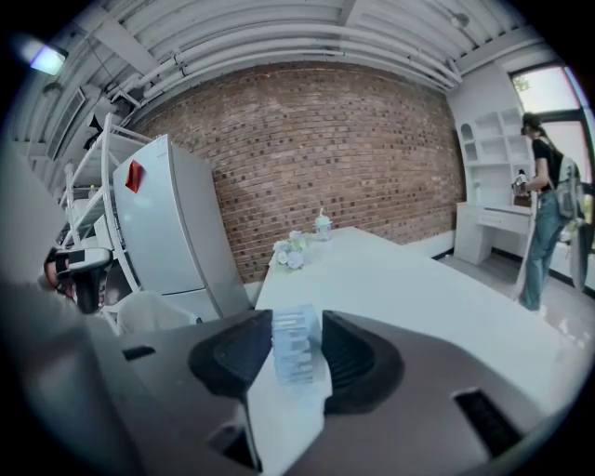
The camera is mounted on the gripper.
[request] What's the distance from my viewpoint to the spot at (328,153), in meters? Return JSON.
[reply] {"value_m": 1.115}
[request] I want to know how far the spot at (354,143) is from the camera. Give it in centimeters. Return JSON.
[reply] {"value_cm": 110.6}
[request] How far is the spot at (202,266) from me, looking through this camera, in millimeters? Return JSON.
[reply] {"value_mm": 687}
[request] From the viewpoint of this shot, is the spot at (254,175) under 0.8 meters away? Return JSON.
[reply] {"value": false}
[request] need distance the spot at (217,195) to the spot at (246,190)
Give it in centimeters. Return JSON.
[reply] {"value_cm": 28.1}
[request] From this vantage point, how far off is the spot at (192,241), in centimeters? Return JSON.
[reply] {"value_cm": 64.9}
